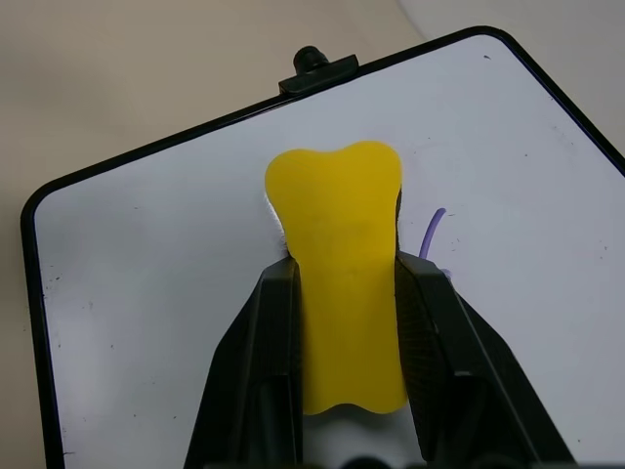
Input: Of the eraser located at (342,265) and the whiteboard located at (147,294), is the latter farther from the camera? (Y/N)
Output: Y.
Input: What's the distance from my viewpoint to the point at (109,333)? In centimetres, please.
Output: 11.2 cm.
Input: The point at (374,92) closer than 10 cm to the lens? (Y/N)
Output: N.
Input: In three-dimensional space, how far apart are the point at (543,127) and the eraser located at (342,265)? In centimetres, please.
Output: 9.7 cm.
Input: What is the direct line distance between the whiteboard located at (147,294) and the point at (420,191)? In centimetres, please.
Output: 9.3 cm.
